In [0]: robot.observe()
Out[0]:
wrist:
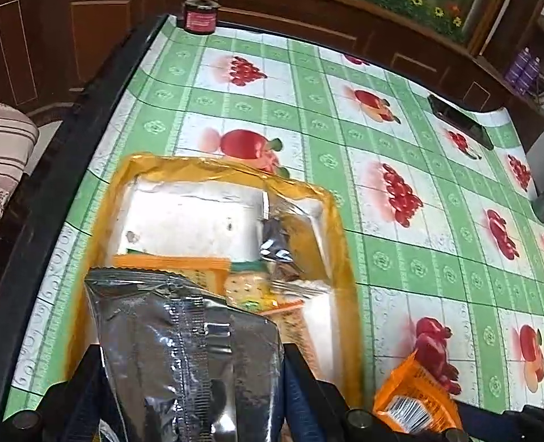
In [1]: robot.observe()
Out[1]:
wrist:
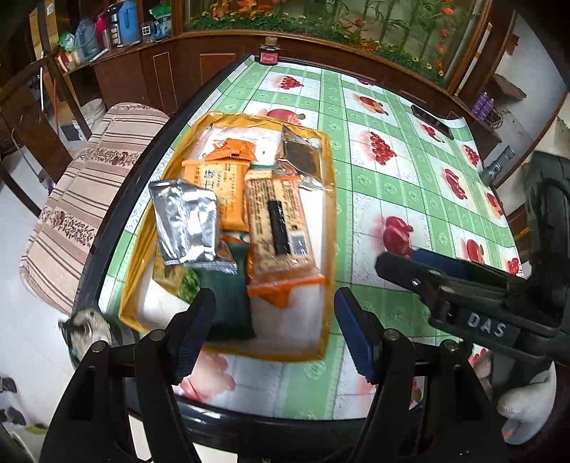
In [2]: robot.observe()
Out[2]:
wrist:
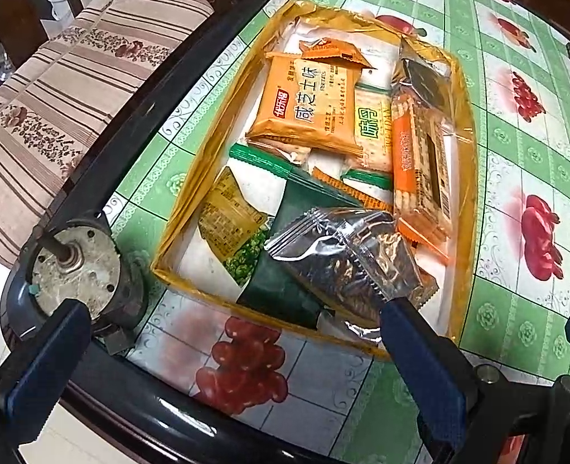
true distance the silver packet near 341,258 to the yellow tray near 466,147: 6.2 inches
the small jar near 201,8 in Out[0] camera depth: 19.7 inches
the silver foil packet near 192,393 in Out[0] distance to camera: 3.6 inches
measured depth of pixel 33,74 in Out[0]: 43.9 inches
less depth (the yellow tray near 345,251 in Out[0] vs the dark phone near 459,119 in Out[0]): The yellow tray
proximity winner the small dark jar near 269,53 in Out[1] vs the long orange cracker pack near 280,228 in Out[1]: The long orange cracker pack
